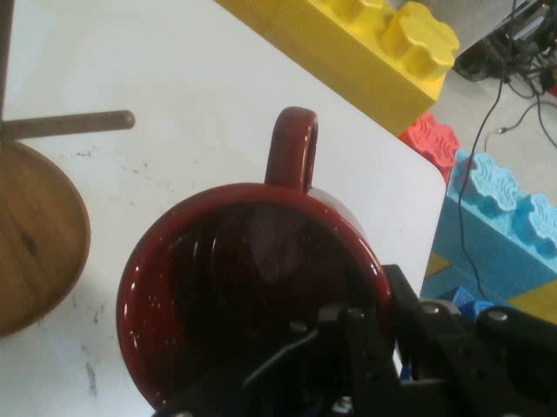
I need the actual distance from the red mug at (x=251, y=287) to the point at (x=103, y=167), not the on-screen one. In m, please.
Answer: Around 0.248 m, point to point.
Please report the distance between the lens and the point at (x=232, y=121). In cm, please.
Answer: Close to 51.1 cm.
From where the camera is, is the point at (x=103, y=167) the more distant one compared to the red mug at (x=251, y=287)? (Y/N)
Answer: Y
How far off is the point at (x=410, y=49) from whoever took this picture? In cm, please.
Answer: 83.8 cm.
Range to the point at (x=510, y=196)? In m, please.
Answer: It's 1.036 m away.
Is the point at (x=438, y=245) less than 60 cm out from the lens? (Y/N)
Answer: N
